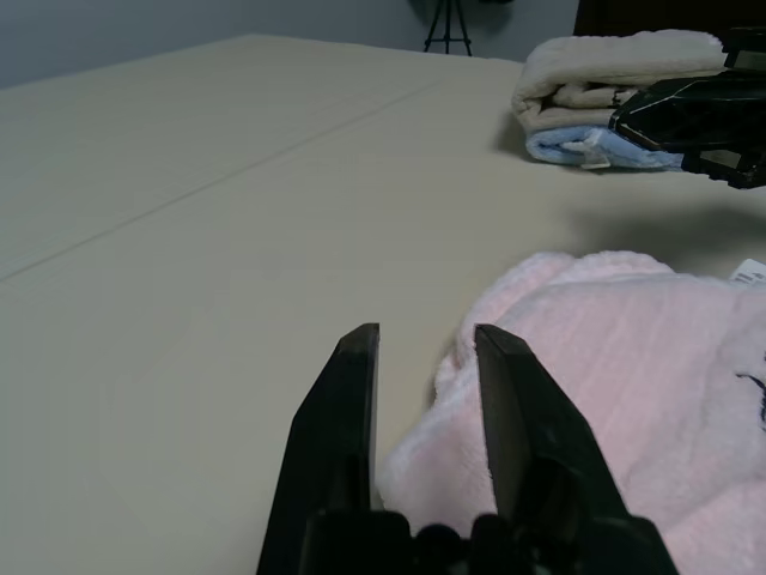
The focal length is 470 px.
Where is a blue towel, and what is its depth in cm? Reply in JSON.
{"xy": [587, 146], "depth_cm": 39.4}
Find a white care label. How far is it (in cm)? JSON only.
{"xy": [751, 272], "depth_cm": 29.1}
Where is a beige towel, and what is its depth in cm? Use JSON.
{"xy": [576, 80], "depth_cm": 39.2}
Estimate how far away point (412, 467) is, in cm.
15.0
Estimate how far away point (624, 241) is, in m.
0.324
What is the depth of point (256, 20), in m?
1.199
